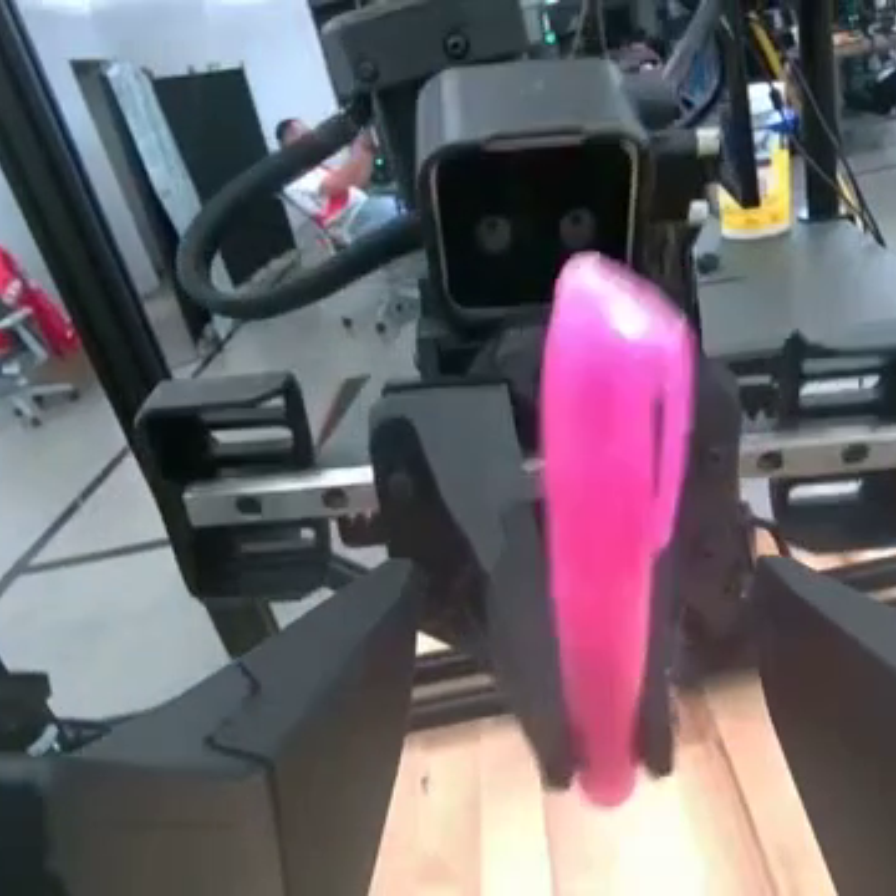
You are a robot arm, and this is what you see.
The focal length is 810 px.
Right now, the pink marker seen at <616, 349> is 38 mm from the gripper tips.
